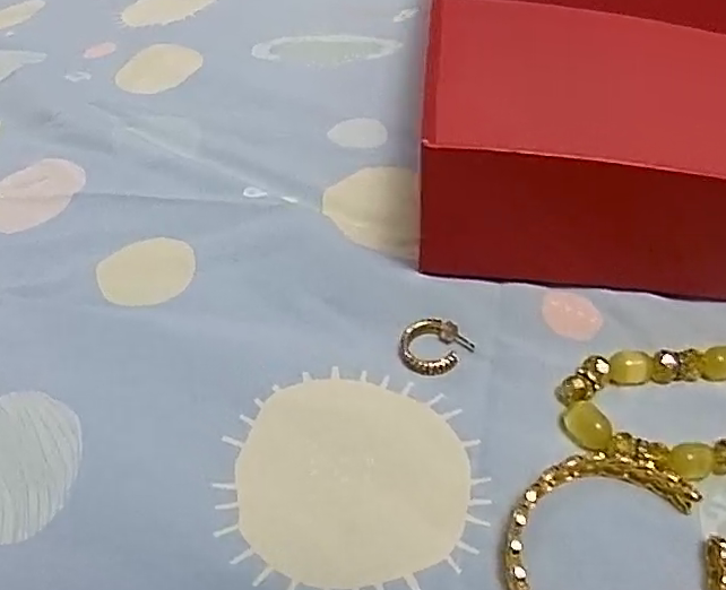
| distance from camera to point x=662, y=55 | 33 centimeters |
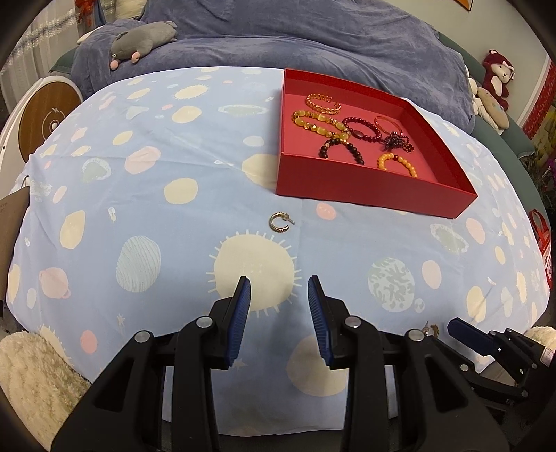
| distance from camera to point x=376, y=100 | 31 centimeters |
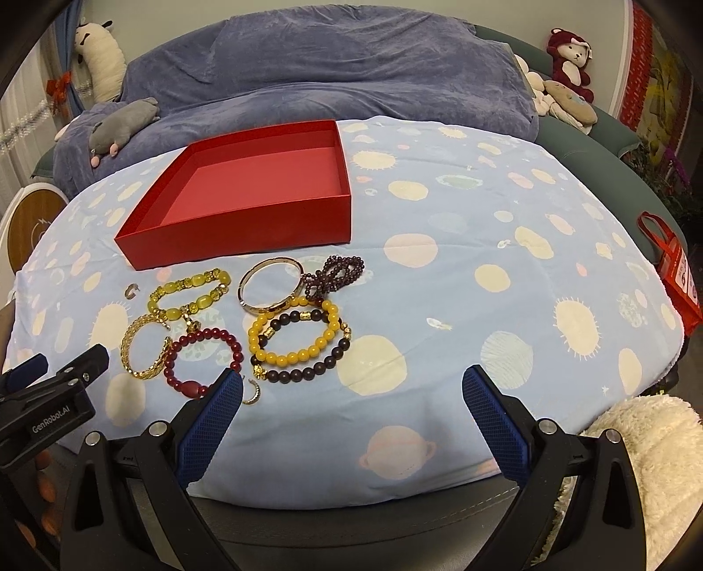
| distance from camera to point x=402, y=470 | 13 centimeters |
